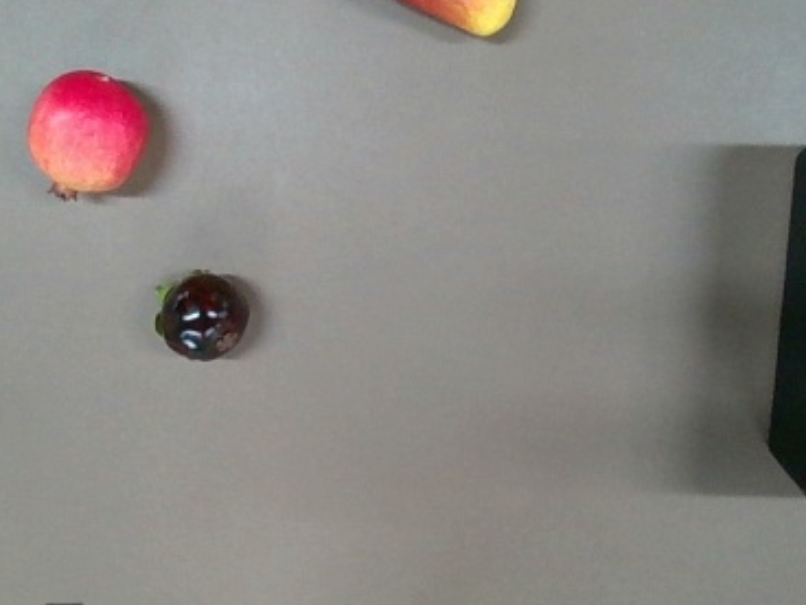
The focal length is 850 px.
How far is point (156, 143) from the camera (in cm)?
60.3
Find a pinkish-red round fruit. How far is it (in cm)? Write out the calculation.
Location: (88, 126)
Edges: (61, 78), (116, 188)
Span in pixels = √((116 − 61)² + (188 − 78)²) = 123 px
Actual span ≈ 7.6 cm
Depth = focal length × actual span ÷ span in pixels = 850 × 7.6 ÷ 123 = 52.5 cm
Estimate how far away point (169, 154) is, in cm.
60.4
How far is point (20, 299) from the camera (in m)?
0.630
